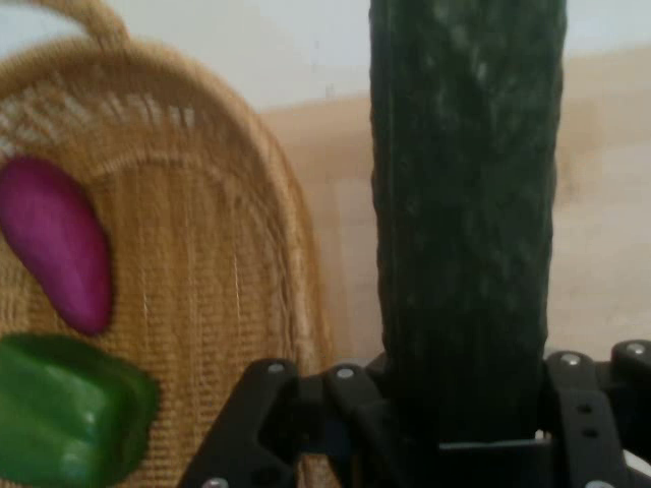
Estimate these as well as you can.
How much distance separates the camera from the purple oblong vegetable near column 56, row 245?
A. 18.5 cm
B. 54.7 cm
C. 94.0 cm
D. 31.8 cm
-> D. 31.8 cm
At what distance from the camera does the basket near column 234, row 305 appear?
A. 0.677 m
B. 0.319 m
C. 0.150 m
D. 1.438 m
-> B. 0.319 m
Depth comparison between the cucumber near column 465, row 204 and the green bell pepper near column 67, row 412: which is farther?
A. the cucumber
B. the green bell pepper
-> B. the green bell pepper
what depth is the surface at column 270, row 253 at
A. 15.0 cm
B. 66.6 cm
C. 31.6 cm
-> C. 31.6 cm
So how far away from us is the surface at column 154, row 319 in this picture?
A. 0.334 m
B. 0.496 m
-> A. 0.334 m
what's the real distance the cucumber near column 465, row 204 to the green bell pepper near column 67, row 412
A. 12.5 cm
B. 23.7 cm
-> B. 23.7 cm
